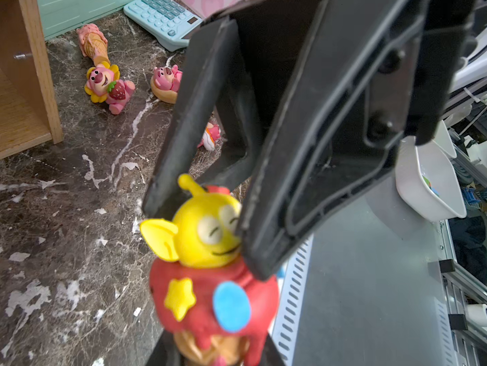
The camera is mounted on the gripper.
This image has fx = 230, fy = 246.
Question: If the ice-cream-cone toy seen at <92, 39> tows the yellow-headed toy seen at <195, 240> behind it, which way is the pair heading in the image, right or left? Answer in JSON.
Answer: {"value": "left"}

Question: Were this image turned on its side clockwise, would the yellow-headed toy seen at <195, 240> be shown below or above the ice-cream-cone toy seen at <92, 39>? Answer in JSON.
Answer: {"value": "below"}

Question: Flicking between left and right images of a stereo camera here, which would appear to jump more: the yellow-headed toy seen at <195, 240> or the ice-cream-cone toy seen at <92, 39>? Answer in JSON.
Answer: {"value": "the yellow-headed toy"}

